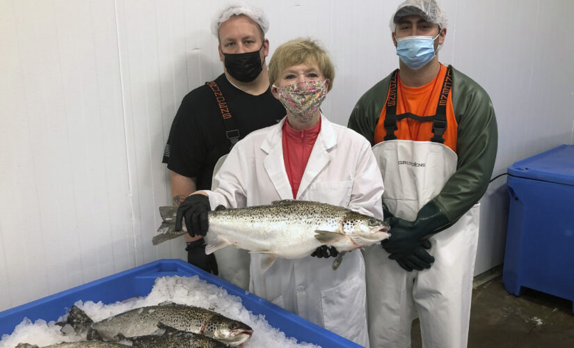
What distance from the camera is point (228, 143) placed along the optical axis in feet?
7.38

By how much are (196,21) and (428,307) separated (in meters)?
2.02

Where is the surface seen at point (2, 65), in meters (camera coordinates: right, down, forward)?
(-1.19, -0.45, 1.81)

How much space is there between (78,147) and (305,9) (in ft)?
5.32

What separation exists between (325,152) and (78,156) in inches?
46.4

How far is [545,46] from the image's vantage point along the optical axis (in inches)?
186

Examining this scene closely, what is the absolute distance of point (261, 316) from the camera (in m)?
1.75

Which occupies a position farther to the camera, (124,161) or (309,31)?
(309,31)

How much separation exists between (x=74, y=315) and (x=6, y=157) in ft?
2.43

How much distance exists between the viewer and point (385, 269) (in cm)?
248

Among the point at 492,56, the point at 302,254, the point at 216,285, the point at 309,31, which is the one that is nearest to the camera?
the point at 302,254

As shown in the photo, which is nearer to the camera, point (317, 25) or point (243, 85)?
point (243, 85)

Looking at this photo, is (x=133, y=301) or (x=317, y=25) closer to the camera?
(x=133, y=301)

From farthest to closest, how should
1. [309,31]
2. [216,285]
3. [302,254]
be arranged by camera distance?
[309,31] > [216,285] > [302,254]

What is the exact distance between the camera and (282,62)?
1828mm

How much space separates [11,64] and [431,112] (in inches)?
78.3

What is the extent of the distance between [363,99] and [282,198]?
99 cm

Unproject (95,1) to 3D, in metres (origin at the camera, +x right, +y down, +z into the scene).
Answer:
(-0.89, -0.81, 2.03)

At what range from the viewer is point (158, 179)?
7.78 feet

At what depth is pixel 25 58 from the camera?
1868mm

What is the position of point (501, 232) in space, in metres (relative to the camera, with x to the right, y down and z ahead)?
(2.30, 0.63, 4.64)

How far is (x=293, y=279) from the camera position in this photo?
1936mm

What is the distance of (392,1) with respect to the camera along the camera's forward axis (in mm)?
3238
